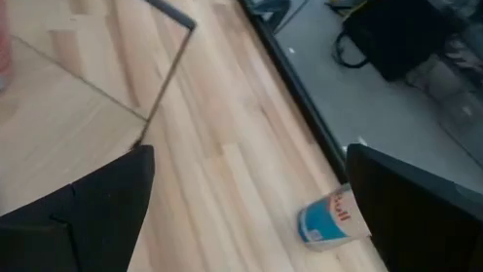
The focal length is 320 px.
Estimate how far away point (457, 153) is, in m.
2.147
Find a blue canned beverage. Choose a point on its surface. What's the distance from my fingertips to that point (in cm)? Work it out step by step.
Where the fingertips would meet: pixel (255, 154), depth ≈ 10.9 cm
Blue canned beverage: pixel (331, 222), depth ≈ 32.3 cm
Ahead = object depth - fingertip depth = 32.3 - 10.9 = 21.4 cm
Right of the fingertips ≈ 9.9 cm
Down from the fingertips ≈ 10.6 cm
Straight-line distance = √(ahead² + right² + down²) = √(21.4² + 9.9² + 10.6²) = 25.9 cm
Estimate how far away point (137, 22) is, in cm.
46.0
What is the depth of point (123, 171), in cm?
8.3
